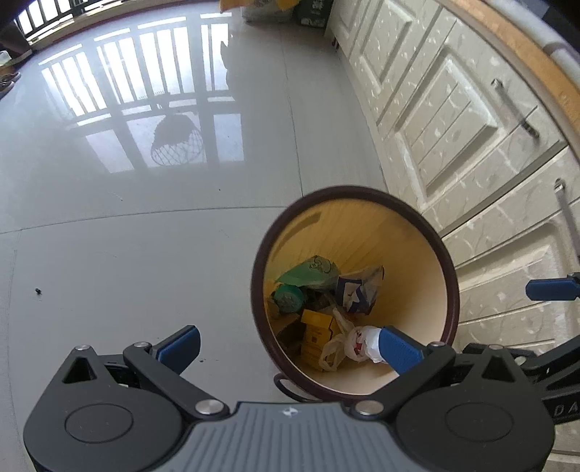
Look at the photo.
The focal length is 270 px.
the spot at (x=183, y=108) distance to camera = 656 mm
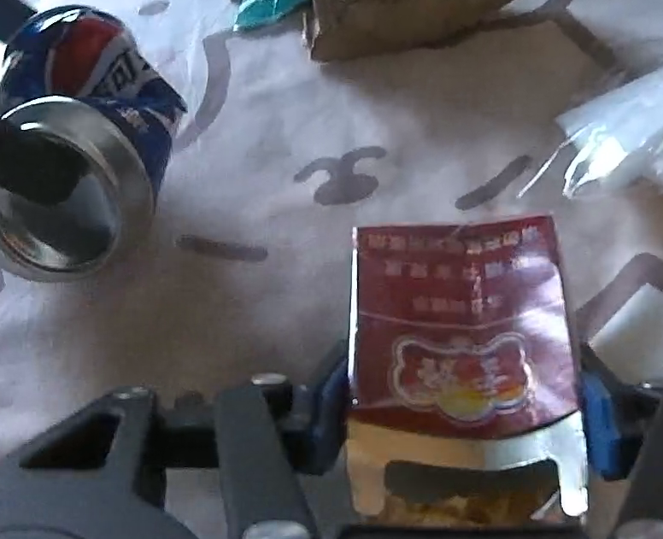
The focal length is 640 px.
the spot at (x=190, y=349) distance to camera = 206 mm
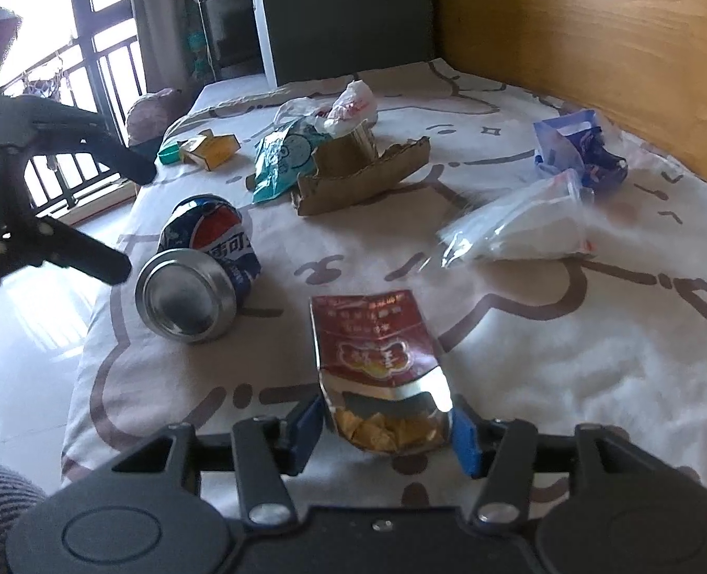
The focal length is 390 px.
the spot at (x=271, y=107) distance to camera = 682 mm
